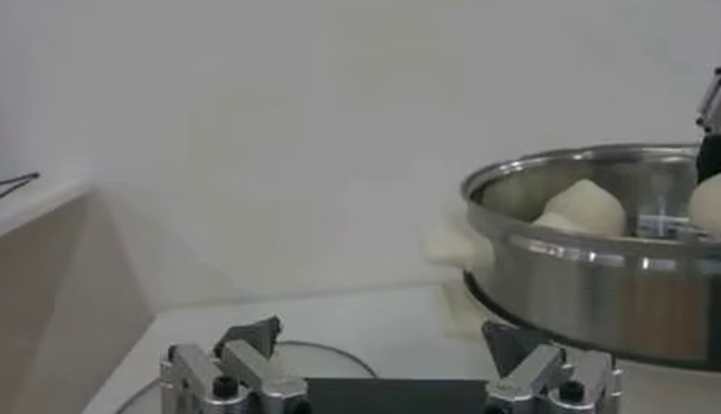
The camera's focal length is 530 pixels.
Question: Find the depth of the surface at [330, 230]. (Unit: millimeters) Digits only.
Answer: 755

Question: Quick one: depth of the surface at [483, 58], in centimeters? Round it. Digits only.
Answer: 68

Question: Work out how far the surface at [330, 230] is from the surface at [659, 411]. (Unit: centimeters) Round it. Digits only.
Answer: 50

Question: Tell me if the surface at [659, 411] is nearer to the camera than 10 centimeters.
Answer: No.

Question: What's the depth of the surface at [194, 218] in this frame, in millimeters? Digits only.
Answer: 755

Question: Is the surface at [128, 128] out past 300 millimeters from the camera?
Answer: Yes.

